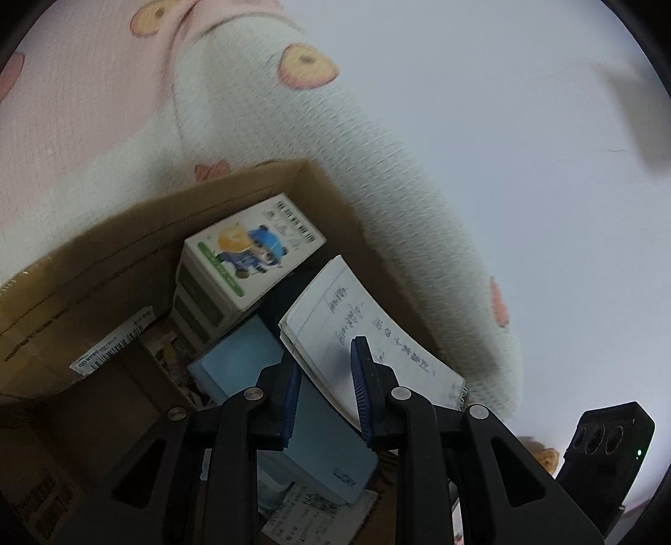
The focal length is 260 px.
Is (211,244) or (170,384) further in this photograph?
(170,384)

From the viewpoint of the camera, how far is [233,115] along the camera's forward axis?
0.201 meters

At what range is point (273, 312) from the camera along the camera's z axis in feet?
0.513

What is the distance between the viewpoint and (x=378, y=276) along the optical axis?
0.216 m

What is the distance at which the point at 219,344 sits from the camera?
0.431 ft

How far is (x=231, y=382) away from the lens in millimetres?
125

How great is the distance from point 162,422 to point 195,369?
0.068 meters

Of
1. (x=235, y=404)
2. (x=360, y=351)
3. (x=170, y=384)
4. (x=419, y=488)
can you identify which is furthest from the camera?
(x=170, y=384)

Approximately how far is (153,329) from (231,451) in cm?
18.5

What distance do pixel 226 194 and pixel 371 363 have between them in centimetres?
12.1

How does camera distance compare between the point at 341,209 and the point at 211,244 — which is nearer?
the point at 211,244

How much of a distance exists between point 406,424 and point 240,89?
27.3 centimetres

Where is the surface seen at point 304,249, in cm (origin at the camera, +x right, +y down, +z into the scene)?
(-1.8, -2.1, 16.5)

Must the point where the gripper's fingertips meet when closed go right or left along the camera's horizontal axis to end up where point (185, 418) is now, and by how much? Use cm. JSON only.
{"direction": "left", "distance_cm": 4.3}

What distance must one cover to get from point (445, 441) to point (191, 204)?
0.151 m

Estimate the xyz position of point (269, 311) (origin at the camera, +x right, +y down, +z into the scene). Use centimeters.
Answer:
(-3.9, 1.9, 15.6)

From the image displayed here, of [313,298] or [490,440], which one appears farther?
[313,298]

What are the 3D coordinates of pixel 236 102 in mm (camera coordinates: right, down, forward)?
(-92, -172, 192)

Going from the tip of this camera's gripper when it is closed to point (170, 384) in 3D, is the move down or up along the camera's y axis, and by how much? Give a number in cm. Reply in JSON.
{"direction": "down", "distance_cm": 5.6}

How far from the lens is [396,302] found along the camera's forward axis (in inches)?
8.68

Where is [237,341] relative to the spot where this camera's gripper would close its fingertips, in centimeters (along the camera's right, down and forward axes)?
(-5.4, 0.0, 0.8)

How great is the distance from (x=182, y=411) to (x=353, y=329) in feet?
0.308

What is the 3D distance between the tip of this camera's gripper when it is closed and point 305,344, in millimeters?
27

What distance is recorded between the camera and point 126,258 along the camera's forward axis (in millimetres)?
99

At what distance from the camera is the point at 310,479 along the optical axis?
0.139 m

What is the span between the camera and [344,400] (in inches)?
4.27

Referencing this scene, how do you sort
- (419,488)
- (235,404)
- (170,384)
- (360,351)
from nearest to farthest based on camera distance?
(419,488), (235,404), (360,351), (170,384)
